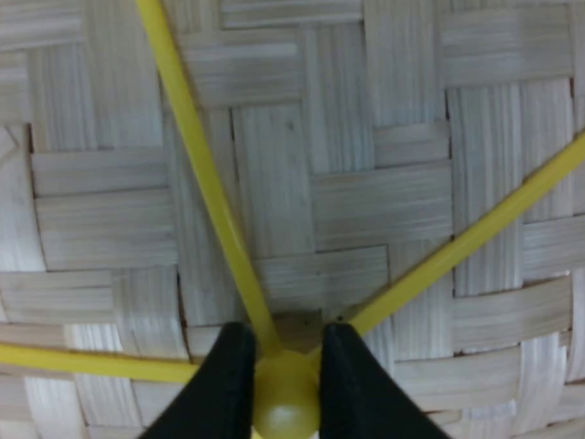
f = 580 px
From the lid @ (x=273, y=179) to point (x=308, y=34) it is 3.0 cm.
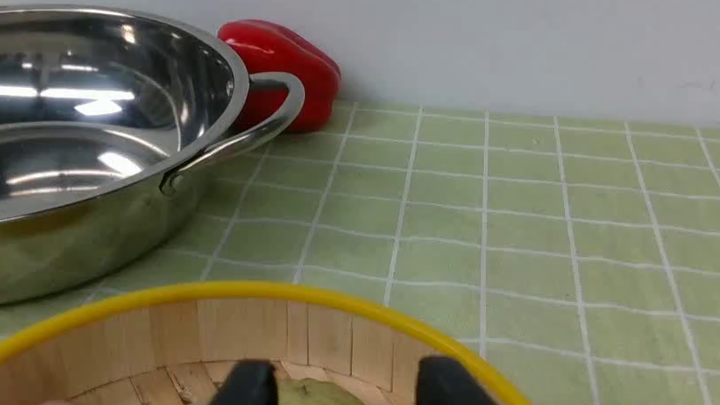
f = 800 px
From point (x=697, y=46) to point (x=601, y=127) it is 7.9 cm.
